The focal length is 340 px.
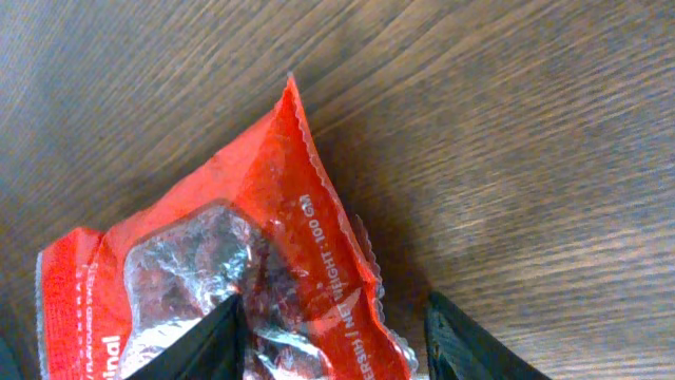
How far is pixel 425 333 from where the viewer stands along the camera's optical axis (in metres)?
0.100

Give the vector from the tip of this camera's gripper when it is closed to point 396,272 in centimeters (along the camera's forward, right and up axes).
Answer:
(0.8, 1.8, 0.9)

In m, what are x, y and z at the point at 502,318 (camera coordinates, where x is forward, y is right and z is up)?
(0.091, 0.044, -0.034)

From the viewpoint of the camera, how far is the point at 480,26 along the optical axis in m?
0.081

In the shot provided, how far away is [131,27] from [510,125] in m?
0.151

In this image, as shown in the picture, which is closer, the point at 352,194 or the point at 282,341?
the point at 282,341

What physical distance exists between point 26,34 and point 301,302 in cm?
21.9

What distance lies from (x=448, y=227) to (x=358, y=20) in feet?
0.205

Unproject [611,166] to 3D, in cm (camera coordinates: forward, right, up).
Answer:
(7.4, 5.9, 0.5)

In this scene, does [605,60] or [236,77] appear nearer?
[605,60]

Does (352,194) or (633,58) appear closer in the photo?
(633,58)

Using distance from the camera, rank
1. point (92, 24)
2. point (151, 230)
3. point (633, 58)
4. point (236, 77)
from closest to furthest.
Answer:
point (633, 58) < point (151, 230) < point (236, 77) < point (92, 24)

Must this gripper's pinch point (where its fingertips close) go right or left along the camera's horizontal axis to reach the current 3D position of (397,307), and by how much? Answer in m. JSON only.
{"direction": "right", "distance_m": 0.019}

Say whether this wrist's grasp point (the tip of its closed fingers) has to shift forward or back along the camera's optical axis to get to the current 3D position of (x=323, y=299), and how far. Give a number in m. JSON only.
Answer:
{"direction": "back", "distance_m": 0.017}

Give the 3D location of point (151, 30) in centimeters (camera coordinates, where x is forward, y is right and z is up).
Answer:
(13.6, -7.5, 6.4)

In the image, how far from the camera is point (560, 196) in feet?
0.261

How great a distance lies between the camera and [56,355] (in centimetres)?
10.3

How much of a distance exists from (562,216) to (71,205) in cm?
23.8

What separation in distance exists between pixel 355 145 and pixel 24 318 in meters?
0.319

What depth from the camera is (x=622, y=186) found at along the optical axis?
7.4 cm

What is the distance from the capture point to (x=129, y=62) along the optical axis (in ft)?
0.480

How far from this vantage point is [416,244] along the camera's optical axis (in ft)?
0.325

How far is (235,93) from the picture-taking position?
12.1cm

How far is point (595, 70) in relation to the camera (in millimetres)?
72

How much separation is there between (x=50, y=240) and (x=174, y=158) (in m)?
0.145

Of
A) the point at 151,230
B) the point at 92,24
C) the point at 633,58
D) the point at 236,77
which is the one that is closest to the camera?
the point at 633,58

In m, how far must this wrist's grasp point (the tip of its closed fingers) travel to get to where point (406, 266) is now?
0.025
